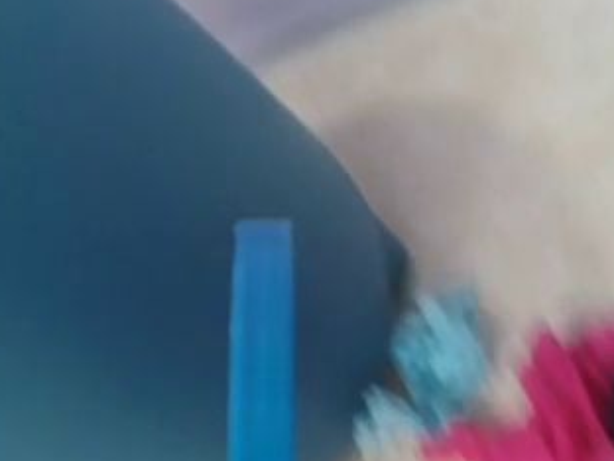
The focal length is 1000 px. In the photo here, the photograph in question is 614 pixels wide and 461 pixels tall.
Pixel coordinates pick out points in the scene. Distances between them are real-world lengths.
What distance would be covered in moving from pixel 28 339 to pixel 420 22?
292 mm

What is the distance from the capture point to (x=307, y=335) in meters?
0.330

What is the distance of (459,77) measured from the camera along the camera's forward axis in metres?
0.452

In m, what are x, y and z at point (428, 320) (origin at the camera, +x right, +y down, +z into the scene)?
(0.046, 0.034, 0.377)

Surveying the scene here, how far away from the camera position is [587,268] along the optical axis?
0.362 meters

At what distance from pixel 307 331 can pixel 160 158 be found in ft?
0.267

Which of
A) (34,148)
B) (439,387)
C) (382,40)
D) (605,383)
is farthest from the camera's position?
(382,40)

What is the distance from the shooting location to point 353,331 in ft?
1.154

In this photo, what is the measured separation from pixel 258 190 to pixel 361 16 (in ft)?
0.797

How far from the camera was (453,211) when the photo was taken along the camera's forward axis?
0.416 m

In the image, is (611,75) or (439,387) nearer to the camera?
(439,387)

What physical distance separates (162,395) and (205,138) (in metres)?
0.078

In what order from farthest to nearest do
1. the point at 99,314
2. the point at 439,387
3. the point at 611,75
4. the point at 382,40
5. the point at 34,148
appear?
1. the point at 382,40
2. the point at 611,75
3. the point at 439,387
4. the point at 99,314
5. the point at 34,148

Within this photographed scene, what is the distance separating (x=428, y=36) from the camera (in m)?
0.480

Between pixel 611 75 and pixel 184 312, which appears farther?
pixel 611 75

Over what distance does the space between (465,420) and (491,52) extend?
174 millimetres

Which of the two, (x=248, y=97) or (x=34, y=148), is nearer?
(x=34, y=148)

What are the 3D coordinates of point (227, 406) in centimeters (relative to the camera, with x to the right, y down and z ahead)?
(-2.5, 5.6, 31.3)

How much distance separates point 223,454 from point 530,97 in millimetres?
202

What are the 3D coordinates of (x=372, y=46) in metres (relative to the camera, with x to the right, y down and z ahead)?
(0.033, -0.092, 0.504)

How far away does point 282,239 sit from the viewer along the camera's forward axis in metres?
0.158

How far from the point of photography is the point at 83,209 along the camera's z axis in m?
0.265

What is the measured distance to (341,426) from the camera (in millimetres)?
355
